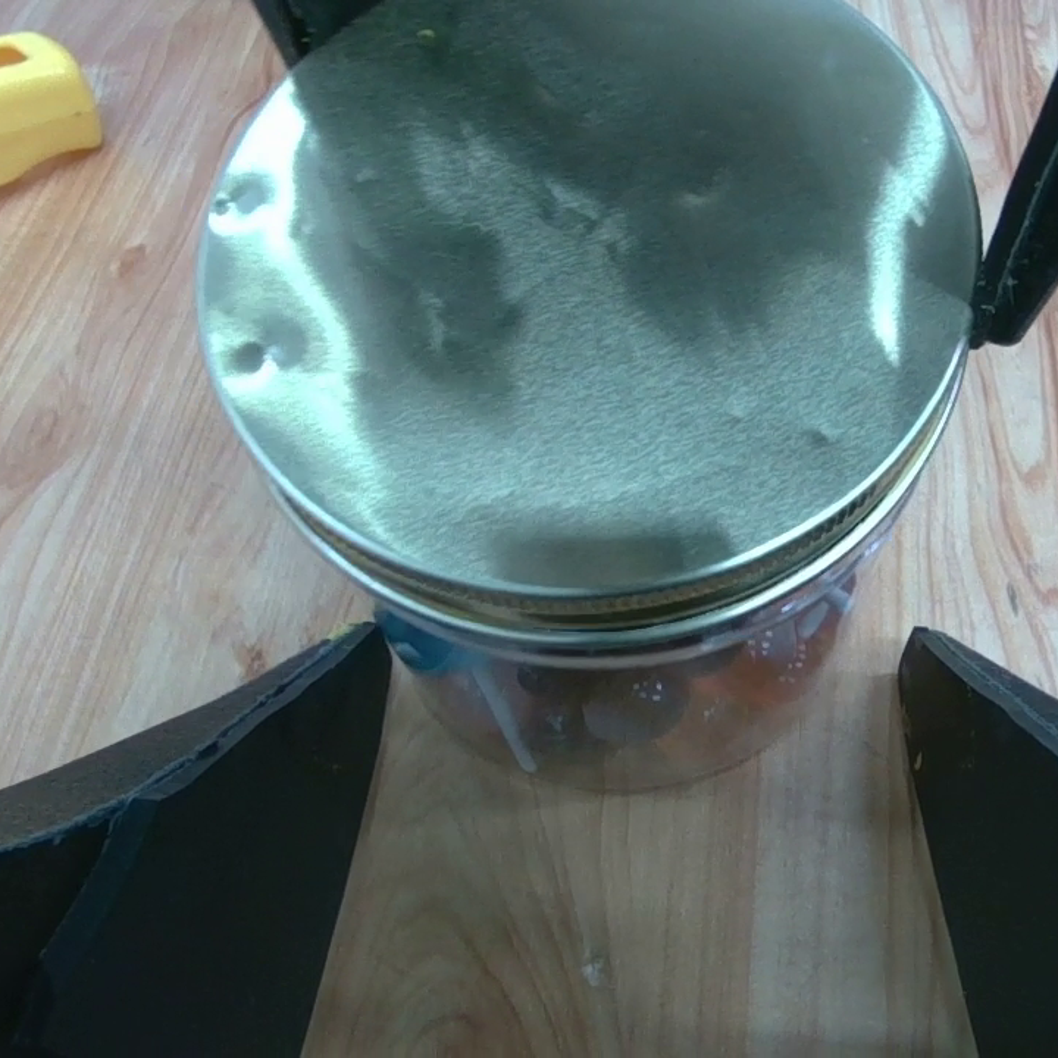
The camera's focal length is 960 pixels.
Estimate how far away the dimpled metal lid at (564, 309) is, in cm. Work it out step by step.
True size ≈ 7.7 cm
Edge pixels: (199, 309), (967, 309)
Size in the image = 967 - 199 = 768 px
Distance from the camera = focal length × true size / size in the image = 960 × 7.7 / 768 = 9.6 cm
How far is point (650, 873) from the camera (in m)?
0.140
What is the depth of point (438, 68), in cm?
10.5
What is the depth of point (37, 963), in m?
0.065
